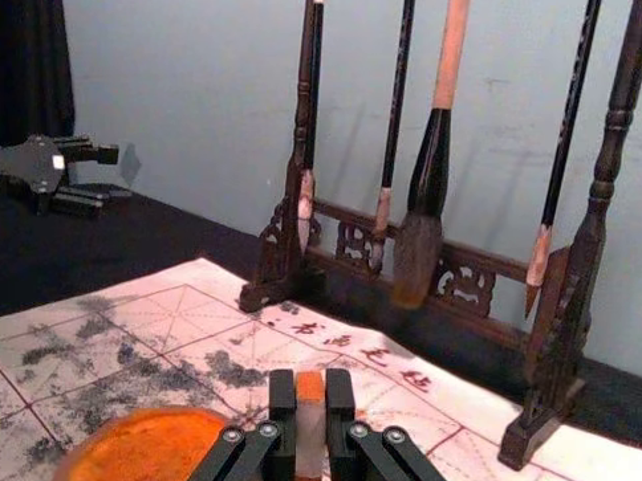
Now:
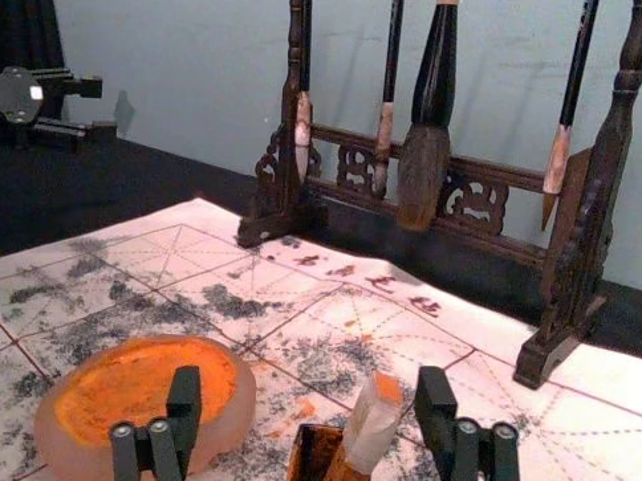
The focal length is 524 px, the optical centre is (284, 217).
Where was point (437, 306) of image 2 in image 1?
[427, 381]
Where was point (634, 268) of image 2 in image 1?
[617, 348]
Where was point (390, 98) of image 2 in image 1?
[388, 184]
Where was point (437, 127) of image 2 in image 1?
[430, 217]
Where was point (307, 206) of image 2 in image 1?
[306, 272]
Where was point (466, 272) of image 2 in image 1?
[456, 345]
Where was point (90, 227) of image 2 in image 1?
[98, 285]
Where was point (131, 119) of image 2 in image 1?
[138, 171]
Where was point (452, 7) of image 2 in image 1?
[447, 111]
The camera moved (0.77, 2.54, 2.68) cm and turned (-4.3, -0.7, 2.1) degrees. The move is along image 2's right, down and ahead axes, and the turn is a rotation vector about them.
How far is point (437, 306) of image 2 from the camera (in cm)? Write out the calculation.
Match in image 1: (427, 381)
Lens distortion: small
Without the rotation = (427, 381) rotated by (4.3, 0.7, -2.1) degrees = (436, 334)
Disparity in y = 334 − 306 = 28 px
Pixels from centre = 334 − 217 = 117 px
Depth = (focal length × move down − pixels from centre × move ahead) ÷ disparity = (524 × 2.54 − 117 × 2.68) ÷ 28 = (1330.96 − 313.56) ÷ 28 = 1017.4 ÷ 28 = 36.3 cm
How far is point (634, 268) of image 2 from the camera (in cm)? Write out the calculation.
Match in image 1: (617, 348)
Lens distortion: small
Without the rotation = (617, 348) rotated by (4.3, 0.7, -2.1) degrees = (625, 296)
Disparity in y = 296 − 268 = 28 px
Pixels from centre = 296 − 217 = 79 px
Depth = (focal length × move down − pixels from centre × move ahead) ÷ disparity = (524 × 2.54 − 79 × 2.68) ÷ 28 = (1330.96 − 211.72) ÷ 28 = 1119.24 ÷ 28 = 40.0 cm
